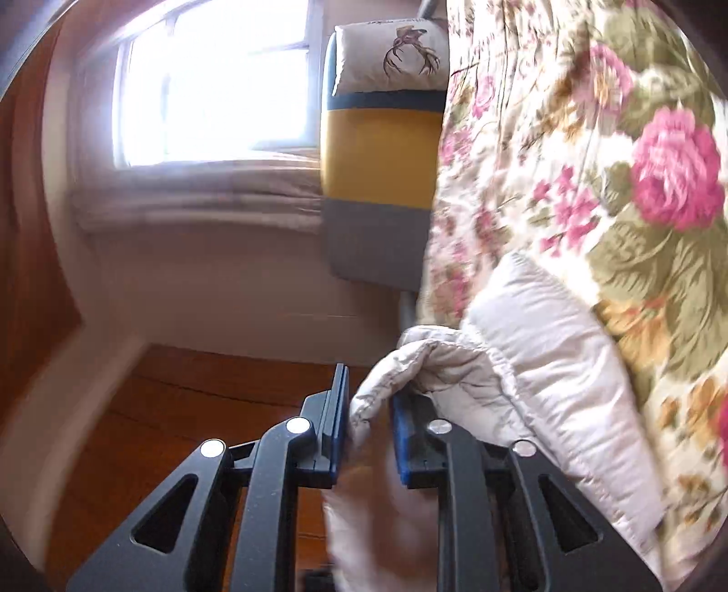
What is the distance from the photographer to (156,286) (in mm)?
1561

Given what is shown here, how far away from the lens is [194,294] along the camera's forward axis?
5.366ft

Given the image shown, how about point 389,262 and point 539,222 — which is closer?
point 539,222

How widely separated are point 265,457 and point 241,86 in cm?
167.2

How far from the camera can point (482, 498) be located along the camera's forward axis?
0.050 meters

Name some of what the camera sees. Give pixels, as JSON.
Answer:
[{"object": "bright window", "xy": [219, 82]}, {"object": "bedspread", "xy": [614, 182]}, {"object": "deer-print pillow", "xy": [391, 55]}]

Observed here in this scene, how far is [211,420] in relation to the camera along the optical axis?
1.389 m

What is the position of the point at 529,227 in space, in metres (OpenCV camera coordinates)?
(0.112, -0.053, 0.161)

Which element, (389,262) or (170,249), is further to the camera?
(170,249)

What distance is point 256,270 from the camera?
157.3cm

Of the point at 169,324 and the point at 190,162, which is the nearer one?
the point at 190,162

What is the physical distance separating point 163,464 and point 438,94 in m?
2.090

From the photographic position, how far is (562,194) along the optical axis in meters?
0.119

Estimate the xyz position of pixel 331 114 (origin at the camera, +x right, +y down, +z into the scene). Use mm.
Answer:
(-125, -743, 903)

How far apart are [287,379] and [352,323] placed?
0.586 metres

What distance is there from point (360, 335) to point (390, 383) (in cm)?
176.0

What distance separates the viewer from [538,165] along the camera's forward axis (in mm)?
139

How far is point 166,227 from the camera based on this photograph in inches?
53.05
